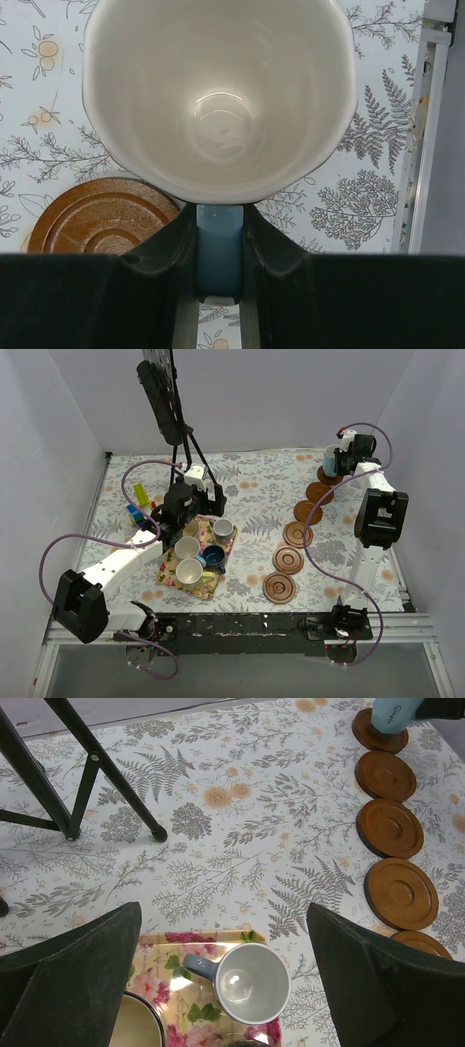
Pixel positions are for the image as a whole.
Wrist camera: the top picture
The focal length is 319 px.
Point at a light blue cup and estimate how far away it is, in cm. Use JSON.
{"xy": [219, 82], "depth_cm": 13.6}
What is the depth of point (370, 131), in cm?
23.4
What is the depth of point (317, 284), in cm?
3.2
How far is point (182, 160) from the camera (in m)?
0.128
